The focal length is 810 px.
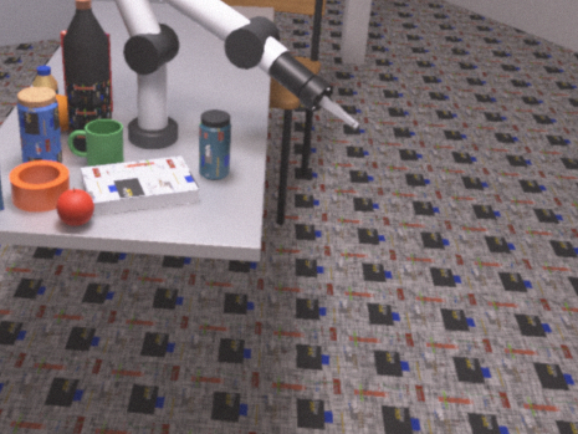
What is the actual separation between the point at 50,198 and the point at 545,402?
4.615 feet

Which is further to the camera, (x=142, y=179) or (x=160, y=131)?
(x=160, y=131)

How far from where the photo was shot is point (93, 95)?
1519 millimetres

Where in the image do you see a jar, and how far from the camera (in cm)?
(214,144), 149.0 cm

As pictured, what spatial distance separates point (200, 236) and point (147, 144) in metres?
0.343

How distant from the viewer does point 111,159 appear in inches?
59.98

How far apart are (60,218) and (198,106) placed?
1.901 feet

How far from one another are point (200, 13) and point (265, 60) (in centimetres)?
15.2

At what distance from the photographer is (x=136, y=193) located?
141.8 centimetres

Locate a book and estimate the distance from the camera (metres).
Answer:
(139, 185), 1.442 metres

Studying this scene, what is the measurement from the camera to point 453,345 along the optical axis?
7.629ft

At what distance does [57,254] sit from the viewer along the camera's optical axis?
2.544m

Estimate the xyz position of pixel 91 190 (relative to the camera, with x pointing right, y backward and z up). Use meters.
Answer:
(-0.354, -1.415, 0.046)

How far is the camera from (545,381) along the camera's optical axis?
2232 mm

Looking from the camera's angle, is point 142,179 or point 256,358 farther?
point 256,358

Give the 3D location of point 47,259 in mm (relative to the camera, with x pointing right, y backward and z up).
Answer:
(-771, -2516, -137)

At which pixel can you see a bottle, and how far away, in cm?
(86, 71), 148.9 cm

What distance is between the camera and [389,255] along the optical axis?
2686mm

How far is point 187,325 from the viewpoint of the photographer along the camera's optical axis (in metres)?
2.297
